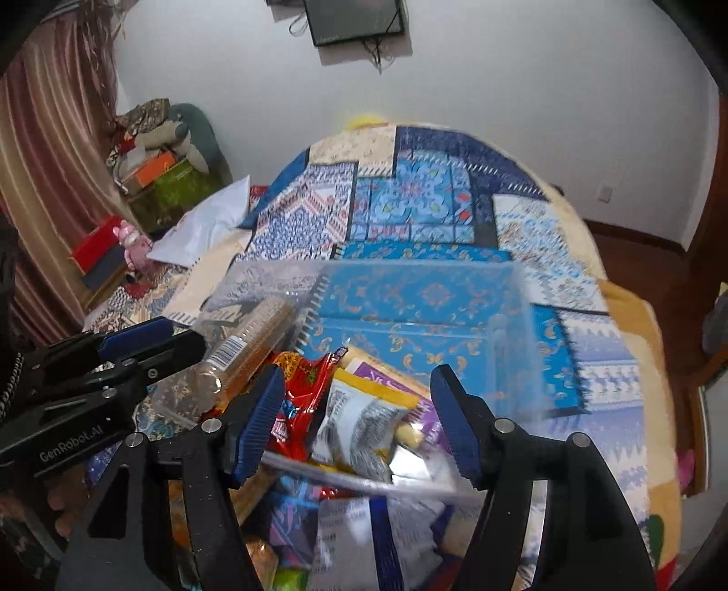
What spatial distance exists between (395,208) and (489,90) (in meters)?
1.004

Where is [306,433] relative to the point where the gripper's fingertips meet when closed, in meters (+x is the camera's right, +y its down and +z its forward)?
(-0.035, 0.054, 0.047)

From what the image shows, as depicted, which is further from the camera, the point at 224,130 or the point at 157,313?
the point at 224,130

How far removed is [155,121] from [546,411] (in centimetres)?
202.1

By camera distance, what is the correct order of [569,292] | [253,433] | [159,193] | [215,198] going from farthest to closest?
[159,193], [215,198], [569,292], [253,433]

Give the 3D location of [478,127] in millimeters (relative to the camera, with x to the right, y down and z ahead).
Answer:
(548, -779, 1000)

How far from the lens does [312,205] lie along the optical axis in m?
0.459

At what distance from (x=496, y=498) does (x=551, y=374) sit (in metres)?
0.187

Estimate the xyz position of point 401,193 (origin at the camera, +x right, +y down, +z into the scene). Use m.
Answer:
(0.074, -0.174, 0.427)

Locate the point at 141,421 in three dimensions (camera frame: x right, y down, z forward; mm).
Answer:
(-244, 136, 229)

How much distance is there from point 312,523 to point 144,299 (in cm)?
77.9

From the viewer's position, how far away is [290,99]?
1.092 metres

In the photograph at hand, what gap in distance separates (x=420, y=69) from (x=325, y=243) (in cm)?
105.0

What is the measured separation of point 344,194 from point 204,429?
0.435 meters

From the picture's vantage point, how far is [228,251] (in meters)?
0.445

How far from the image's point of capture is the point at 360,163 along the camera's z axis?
448mm

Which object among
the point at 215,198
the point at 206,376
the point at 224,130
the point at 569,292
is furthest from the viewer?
the point at 224,130

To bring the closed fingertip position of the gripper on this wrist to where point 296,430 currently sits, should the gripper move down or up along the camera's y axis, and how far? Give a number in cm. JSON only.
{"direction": "down", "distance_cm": 5.1}

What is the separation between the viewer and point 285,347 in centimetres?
26.3

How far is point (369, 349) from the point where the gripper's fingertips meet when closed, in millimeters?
117

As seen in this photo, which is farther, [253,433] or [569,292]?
[569,292]

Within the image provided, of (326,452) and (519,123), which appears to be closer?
(326,452)

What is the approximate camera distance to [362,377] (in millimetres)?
199

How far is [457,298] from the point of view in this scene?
0.268m

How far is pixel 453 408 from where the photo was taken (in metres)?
0.085

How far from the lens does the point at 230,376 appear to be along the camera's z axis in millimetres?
186

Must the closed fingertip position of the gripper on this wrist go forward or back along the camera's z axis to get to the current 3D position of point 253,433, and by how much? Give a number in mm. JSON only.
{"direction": "back", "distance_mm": 55}
